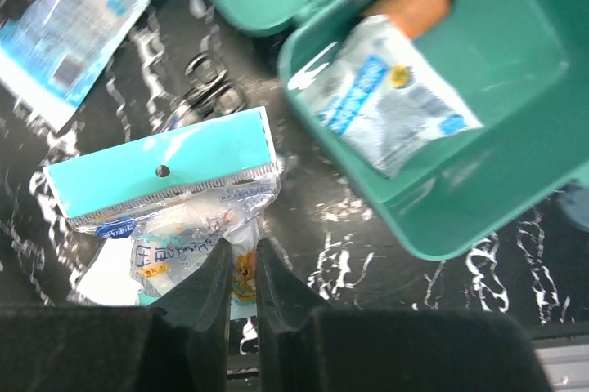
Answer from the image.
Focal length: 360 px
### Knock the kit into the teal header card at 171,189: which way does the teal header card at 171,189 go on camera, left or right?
left

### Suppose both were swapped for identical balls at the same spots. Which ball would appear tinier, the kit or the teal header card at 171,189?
the kit

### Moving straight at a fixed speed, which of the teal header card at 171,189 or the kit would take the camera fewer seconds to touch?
the teal header card

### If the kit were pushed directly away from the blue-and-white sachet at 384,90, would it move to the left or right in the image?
right

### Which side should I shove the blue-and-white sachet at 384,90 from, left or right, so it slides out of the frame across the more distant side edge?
right

